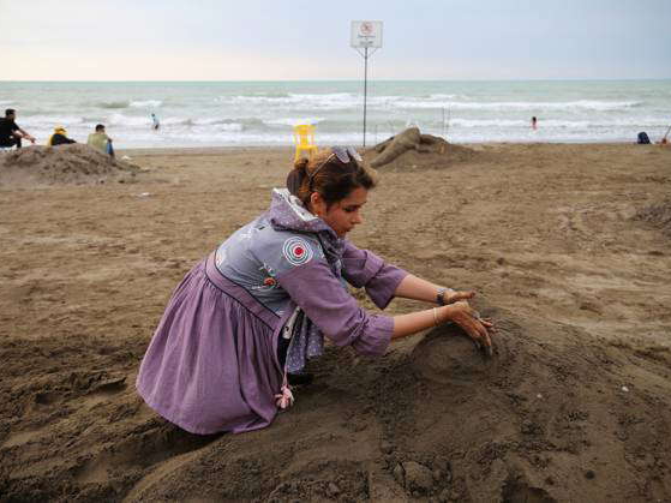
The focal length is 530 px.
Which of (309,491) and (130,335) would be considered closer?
(309,491)

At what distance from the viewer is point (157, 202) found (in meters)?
6.90

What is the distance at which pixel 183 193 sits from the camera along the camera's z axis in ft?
24.4

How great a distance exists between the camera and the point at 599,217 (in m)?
5.66

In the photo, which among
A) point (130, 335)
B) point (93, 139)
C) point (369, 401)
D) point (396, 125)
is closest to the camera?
point (369, 401)

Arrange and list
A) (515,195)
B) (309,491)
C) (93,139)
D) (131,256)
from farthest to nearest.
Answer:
(93,139) > (515,195) > (131,256) > (309,491)

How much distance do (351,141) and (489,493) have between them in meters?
15.4

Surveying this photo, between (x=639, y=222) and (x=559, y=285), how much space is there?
7.06 feet

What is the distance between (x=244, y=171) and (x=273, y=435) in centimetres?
814

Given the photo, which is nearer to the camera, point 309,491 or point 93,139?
point 309,491

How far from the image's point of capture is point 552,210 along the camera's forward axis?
6062 millimetres

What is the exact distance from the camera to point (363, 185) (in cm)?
184

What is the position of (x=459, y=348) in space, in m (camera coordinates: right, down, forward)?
(0.46, 0.36, 2.00)

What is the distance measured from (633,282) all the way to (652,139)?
46.6ft

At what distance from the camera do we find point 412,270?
417 cm

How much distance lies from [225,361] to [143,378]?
43 centimetres

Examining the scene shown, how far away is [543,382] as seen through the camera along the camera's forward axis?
2.01 m

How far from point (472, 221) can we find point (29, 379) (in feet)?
14.4

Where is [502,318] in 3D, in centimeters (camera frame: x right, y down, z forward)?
(72, 29, 232)

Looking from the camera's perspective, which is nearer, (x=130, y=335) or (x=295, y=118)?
(x=130, y=335)

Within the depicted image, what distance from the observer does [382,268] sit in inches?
89.3

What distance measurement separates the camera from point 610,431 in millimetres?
1868

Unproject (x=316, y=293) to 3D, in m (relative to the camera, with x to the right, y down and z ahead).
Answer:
(-0.06, 0.14, 1.75)
